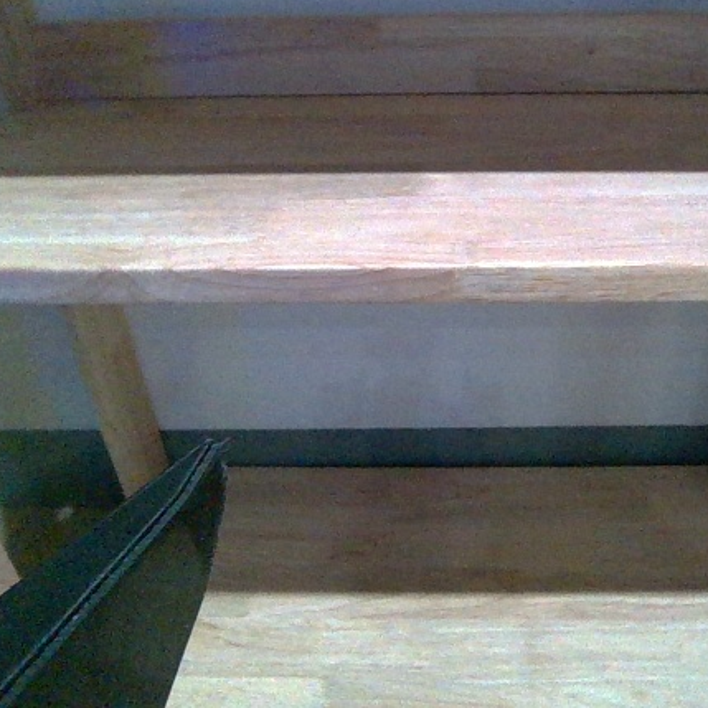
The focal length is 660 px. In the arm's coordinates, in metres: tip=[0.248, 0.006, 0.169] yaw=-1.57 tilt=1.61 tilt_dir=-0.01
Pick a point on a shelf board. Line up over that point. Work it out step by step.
Shelf board: pixel (436, 238)
Going straight down, the gripper lands at: (485, 686)
Offset right in the picture ≈ -0.008 m
Offset up in the picture ≈ 0.194 m
Picture right, in the arm's axes = (cos(yaw), sin(yaw)) = (cos(-1.57), sin(-1.57)) = (0.001, -1.000)
Picture up, in the arm's axes = (-sin(yaw), cos(yaw)) = (1.000, 0.001)
Move = offset right × picture right + offset up × picture up = -0.008 × (0.001, -1.000) + 0.194 × (1.000, 0.001) = (0.194, 0.008) m
Target = tip + move = (0.248, 0.006) + (0.194, 0.008) = (0.442, 0.014) m
Distance to move = √(0.194² + 0.008²) = 0.194 m
Already lined up (within 0.02 m)? 0.194 ≥ 0.02, so no
